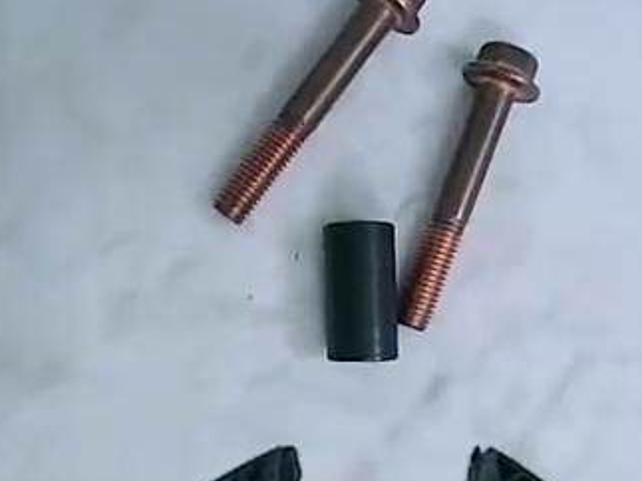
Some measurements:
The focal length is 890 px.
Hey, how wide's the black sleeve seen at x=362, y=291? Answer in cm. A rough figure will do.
roughly 2 centimetres

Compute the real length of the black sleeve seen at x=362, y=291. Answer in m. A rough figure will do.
roughly 0.03 metres

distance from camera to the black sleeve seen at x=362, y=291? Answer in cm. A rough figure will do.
roughly 22 centimetres

